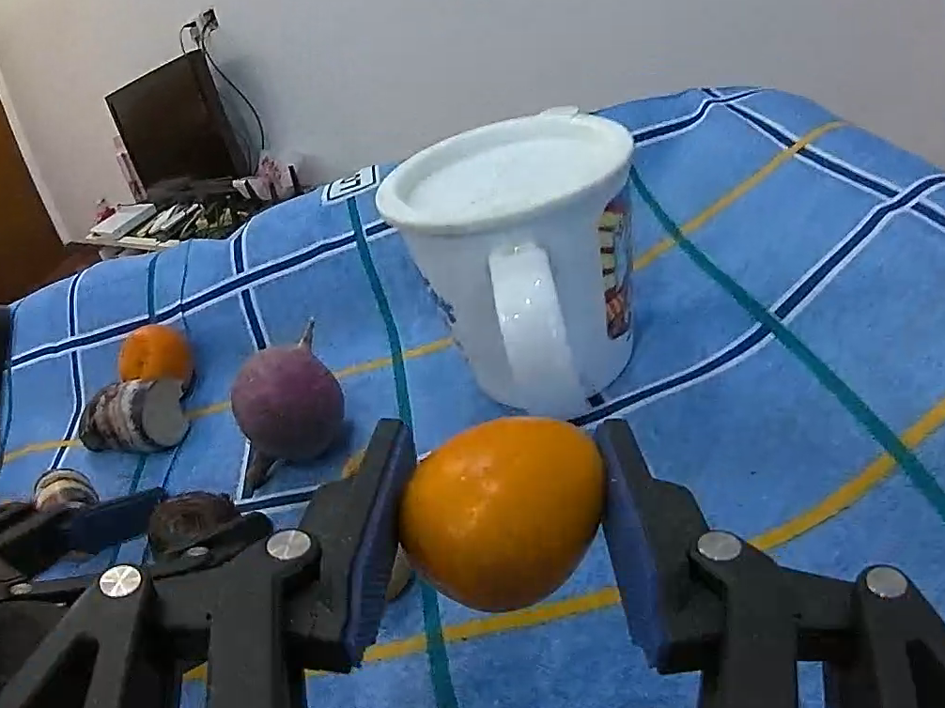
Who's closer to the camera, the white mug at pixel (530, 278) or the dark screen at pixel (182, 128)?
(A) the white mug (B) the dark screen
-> A
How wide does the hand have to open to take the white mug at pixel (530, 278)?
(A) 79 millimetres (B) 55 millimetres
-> A
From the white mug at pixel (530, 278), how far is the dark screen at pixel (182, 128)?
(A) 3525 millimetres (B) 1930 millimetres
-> B
